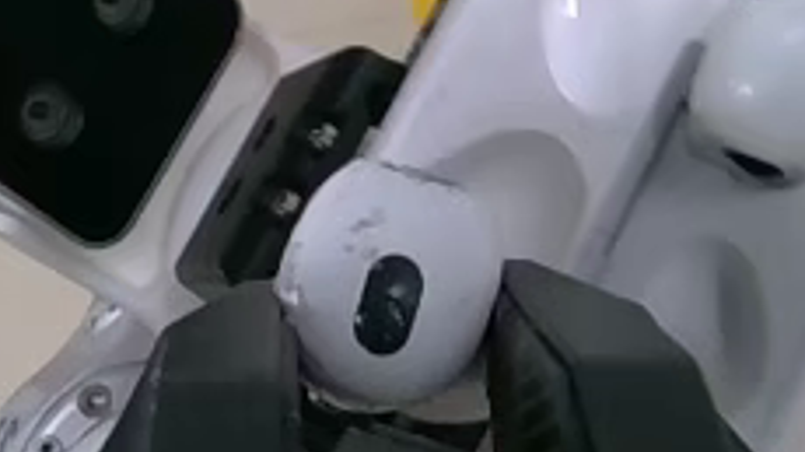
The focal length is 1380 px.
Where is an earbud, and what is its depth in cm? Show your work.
Location: (386, 282)
Edges: (348, 401), (424, 175)
Span in the image = sqrt((424 - 348)^2 + (401 - 175)^2) = 238 px
True span: about 1.7 cm
Depth = focal length * true span / span in the image = 1380 * 1.7 / 238 = 9.9 cm
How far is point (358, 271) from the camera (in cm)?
9.9
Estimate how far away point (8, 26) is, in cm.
18.1
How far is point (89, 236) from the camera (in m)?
0.192
